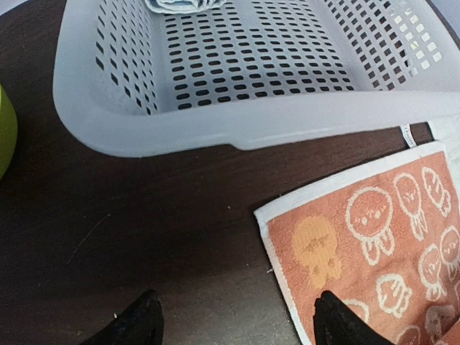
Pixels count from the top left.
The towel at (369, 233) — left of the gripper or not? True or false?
False.

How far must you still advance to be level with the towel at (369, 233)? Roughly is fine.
88 mm.

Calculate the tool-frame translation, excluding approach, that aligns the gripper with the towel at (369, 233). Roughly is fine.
115 mm right, 33 mm down.

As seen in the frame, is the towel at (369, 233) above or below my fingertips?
Above.

